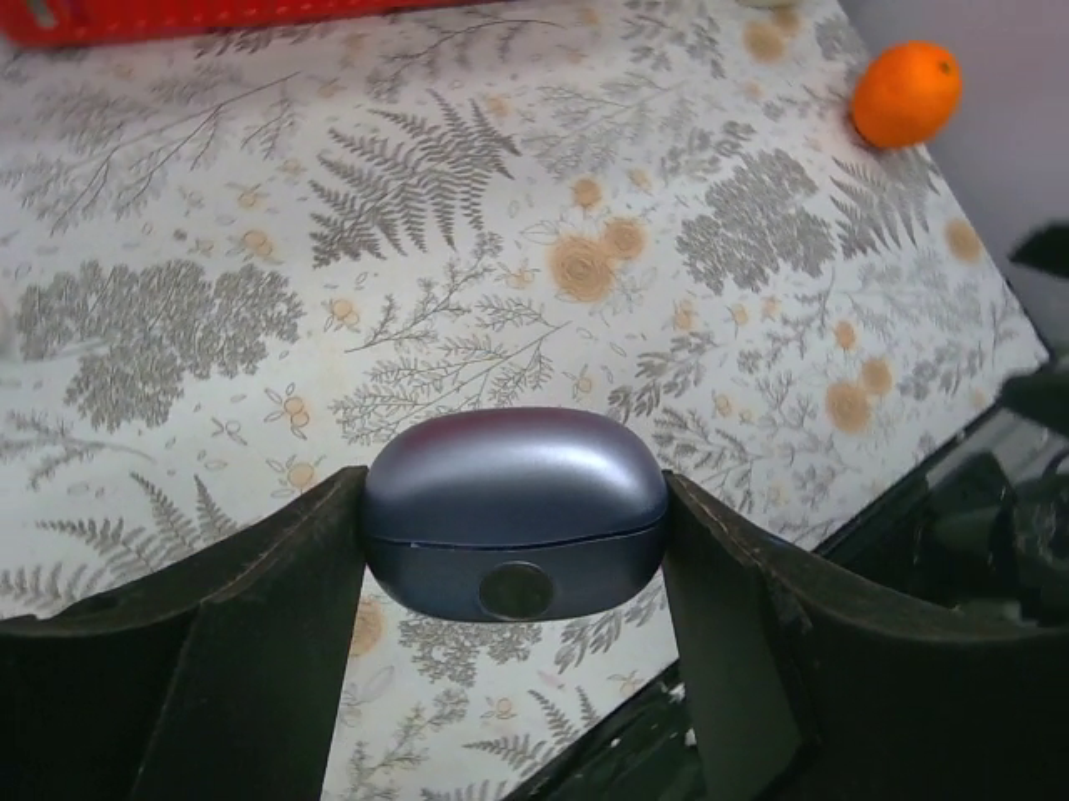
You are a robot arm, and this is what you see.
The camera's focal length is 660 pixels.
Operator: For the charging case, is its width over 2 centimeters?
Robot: Yes.
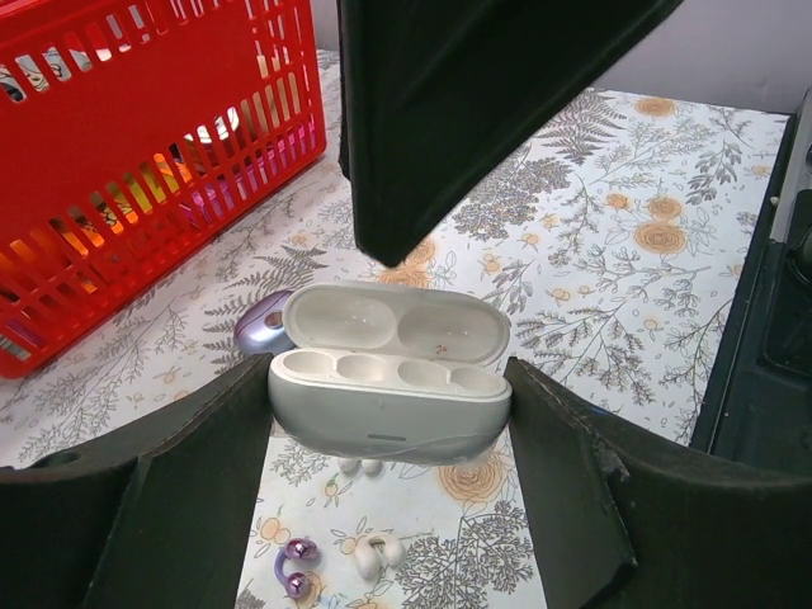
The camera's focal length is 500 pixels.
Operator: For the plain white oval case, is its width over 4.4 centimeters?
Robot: Yes.
